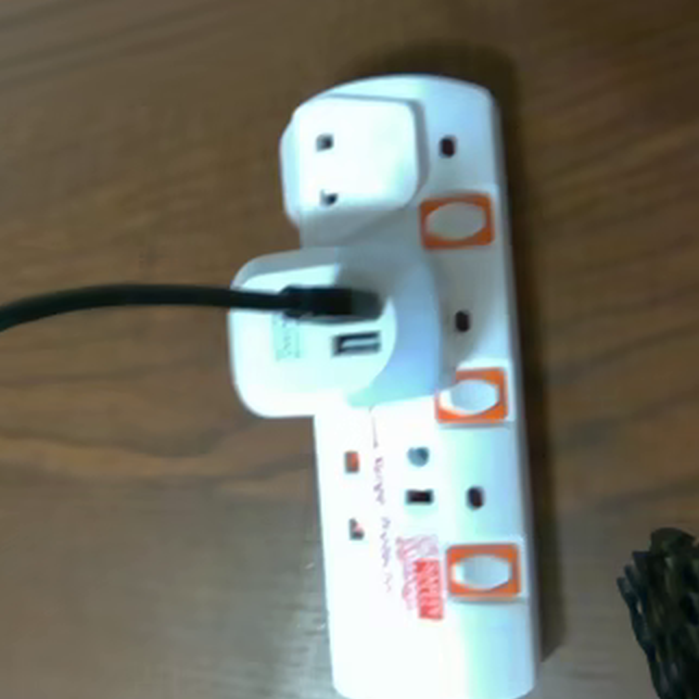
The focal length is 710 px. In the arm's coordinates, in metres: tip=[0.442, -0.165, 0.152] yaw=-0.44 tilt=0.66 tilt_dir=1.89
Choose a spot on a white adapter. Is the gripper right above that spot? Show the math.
White adapter: at (402, 380)
Spot straight below the gripper: (468, 484)
Offset right in the image ≈ -0.012 m
Offset up in the image ≈ 0.032 m
Image right, in the arm's axes = (cos(yaw), sin(yaw)) = (cos(-0.44), sin(-0.44)) = (0.905, -0.426)
Image up, in the arm's axes = (-sin(yaw), cos(yaw)) = (0.426, 0.905)
Move = offset right × image right + offset up × image up = -0.012 × (0.905, -0.426) + 0.032 × (0.426, 0.905) = (0.003, 0.034) m
New position = tip + move = (0.442, -0.165) + (0.003, 0.034) = (0.445, -0.131) m
Distance to move = √(0.003² + 0.034²) = 0.034 m
Lined up (within 0.02 m)? 0.034 ≥ 0.02, so no
